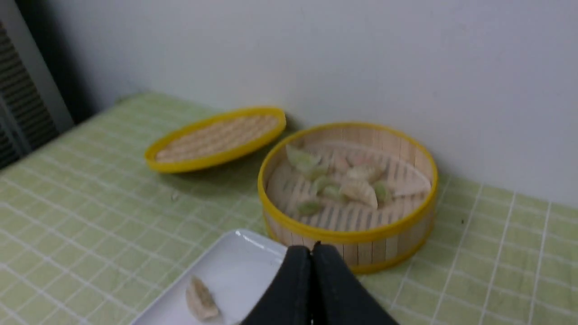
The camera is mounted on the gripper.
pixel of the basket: column 347, row 235
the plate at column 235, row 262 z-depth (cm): 57.0
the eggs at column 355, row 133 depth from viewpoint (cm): no eggs visible
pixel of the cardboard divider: not in frame
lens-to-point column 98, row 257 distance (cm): 62.1
